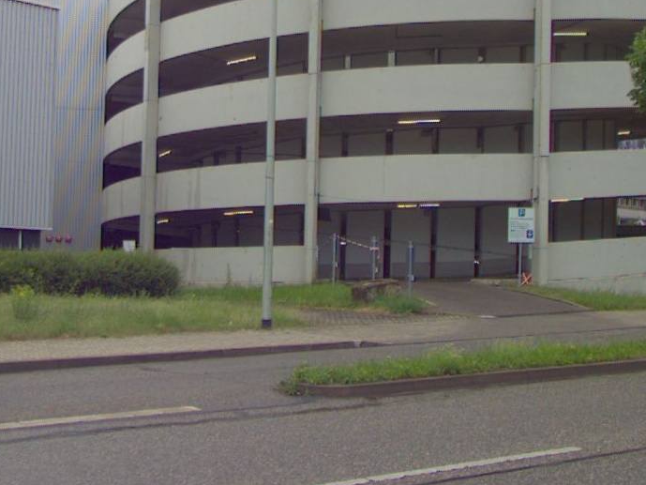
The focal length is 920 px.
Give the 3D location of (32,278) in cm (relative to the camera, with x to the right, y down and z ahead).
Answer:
(-641, 78, 1968)

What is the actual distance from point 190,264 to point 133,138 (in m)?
7.21

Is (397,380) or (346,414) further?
(397,380)

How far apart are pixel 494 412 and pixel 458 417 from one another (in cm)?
70

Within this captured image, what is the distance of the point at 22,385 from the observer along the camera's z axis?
10163 millimetres

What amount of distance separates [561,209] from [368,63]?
1083cm

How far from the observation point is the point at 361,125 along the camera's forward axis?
36374 millimetres

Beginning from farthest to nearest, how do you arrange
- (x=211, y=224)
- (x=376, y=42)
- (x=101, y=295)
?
(x=211, y=224)
(x=376, y=42)
(x=101, y=295)

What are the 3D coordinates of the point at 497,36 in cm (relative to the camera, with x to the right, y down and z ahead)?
(623, -734, 3612)

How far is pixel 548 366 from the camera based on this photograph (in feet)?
43.1

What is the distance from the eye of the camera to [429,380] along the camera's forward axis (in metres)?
11.7

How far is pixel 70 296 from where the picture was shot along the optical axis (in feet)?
58.6

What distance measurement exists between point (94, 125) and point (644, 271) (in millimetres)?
23325

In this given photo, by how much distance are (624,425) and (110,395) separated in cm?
495

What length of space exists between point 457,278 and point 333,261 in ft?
22.2

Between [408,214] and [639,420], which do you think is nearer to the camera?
[639,420]

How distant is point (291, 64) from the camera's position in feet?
123

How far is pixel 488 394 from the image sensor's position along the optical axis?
10733 mm

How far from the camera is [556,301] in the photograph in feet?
85.6

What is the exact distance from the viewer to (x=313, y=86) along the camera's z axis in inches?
1262

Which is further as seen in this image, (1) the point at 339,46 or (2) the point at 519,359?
(1) the point at 339,46

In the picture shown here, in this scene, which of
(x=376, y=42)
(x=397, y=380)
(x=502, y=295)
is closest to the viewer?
(x=397, y=380)

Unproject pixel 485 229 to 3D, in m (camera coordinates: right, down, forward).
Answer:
(5.88, -0.47, 36.73)
